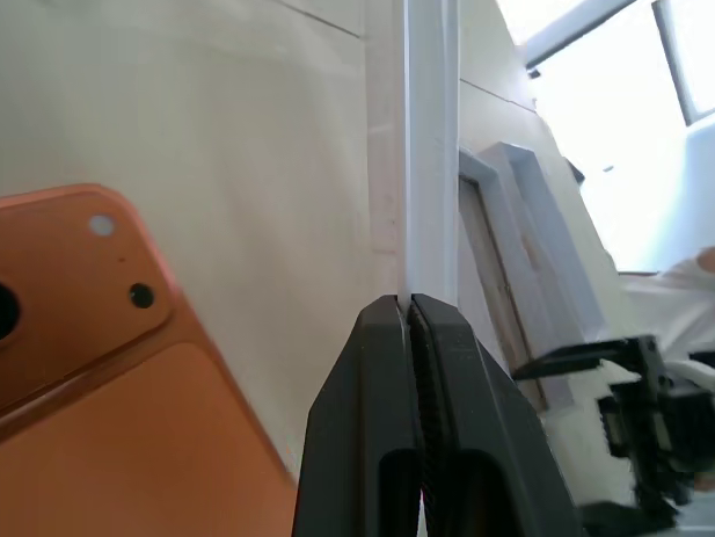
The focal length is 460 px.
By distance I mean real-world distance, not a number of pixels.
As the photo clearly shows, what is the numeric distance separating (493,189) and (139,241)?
30.8 centimetres

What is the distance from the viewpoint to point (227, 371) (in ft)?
0.461

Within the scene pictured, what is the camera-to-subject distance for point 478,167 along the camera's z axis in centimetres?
36.3

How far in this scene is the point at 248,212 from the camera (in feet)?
0.611

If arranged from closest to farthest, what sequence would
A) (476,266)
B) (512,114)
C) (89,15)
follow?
1. (89,15)
2. (476,266)
3. (512,114)

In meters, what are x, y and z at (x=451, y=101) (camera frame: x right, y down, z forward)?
(0.023, -0.041, 0.113)

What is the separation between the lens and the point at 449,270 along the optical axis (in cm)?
11.6

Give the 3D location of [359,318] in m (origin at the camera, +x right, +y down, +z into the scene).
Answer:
(0.000, 0.009, 0.082)

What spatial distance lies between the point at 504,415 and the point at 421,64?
0.081m

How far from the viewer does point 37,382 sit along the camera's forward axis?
0.101 metres

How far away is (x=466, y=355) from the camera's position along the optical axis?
7.1cm

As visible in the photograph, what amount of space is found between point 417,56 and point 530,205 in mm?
370

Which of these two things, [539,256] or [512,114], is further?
[512,114]

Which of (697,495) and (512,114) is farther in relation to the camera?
(512,114)

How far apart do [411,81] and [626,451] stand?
24.9cm

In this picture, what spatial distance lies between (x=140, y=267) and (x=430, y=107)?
0.288 ft

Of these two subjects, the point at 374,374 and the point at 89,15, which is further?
the point at 89,15

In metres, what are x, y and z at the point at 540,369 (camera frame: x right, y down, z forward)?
(0.103, 0.057, 0.254)

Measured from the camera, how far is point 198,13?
0.678ft

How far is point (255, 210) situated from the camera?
0.189 meters

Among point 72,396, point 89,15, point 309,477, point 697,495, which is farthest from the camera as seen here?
point 697,495

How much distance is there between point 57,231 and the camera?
0.367ft

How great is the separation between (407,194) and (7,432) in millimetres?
99
